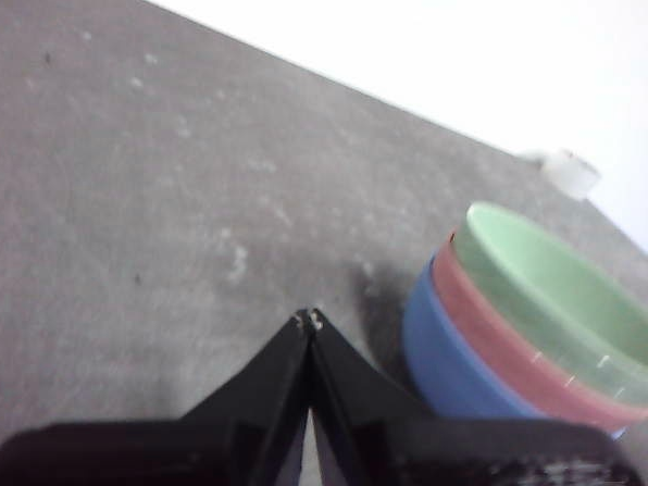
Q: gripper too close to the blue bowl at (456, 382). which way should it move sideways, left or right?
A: left
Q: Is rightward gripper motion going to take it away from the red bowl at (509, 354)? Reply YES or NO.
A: NO
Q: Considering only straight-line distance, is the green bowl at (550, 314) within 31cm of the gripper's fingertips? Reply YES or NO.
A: YES
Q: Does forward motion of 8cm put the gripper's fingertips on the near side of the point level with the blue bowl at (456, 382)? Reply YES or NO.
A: YES
